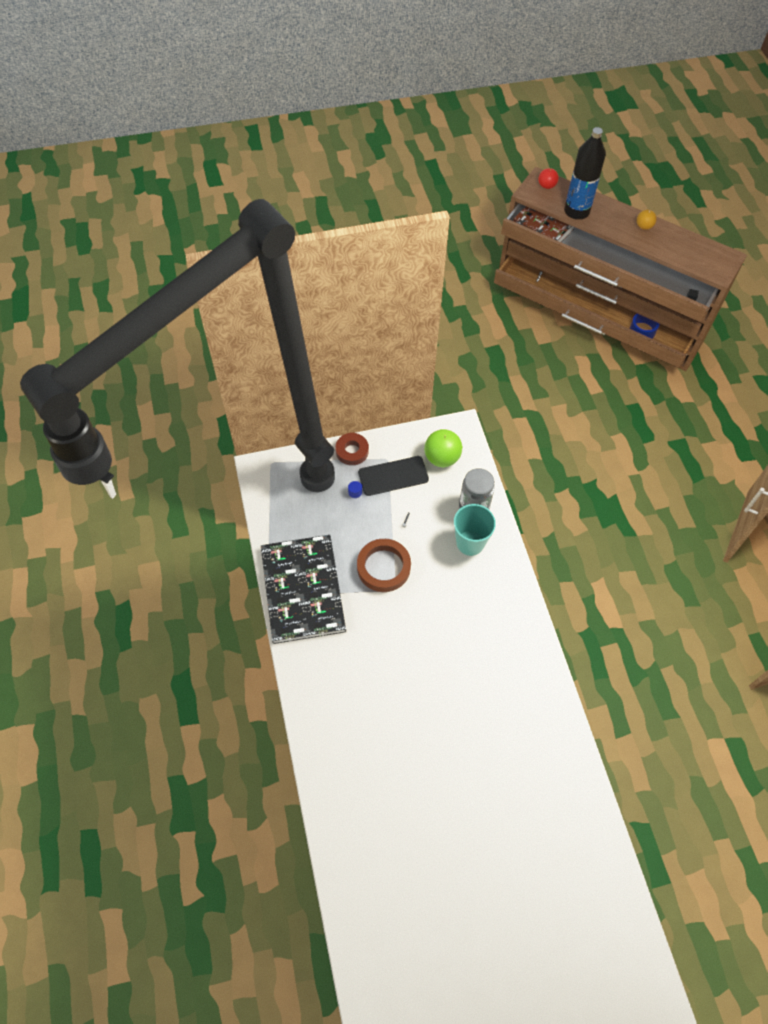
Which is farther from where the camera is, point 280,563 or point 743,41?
point 743,41

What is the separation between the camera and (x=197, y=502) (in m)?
2.864

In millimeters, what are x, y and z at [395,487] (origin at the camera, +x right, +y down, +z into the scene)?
(24, -51, 1817)

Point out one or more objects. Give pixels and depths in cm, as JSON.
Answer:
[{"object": "jar", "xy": [477, 488], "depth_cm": 169.8}]

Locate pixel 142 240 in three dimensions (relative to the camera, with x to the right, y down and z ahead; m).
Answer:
(-0.955, -1.074, 3.441)

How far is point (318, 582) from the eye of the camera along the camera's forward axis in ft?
5.585

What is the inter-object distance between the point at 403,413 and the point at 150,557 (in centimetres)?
95.8

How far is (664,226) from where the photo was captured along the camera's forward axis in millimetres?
2912

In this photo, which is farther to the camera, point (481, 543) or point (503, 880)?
point (481, 543)

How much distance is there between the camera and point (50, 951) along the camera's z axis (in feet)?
7.280

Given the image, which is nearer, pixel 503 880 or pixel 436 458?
pixel 503 880

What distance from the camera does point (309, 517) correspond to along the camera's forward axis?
1790 mm

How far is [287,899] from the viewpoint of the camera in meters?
2.283

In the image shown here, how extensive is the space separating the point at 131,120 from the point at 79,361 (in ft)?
9.807

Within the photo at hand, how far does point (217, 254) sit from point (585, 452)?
6.611 feet

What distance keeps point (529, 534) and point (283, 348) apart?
61.87 inches

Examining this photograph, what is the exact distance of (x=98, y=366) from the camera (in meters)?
1.173

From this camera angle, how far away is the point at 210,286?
1193mm
